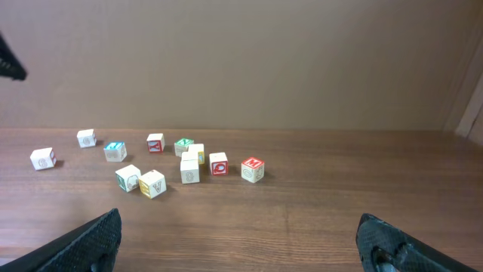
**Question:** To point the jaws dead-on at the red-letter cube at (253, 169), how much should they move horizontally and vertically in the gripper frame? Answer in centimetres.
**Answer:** right 2.2 centimetres, then down 15.4 centimetres

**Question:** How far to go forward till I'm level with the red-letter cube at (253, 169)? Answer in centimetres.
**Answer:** 28.2 centimetres

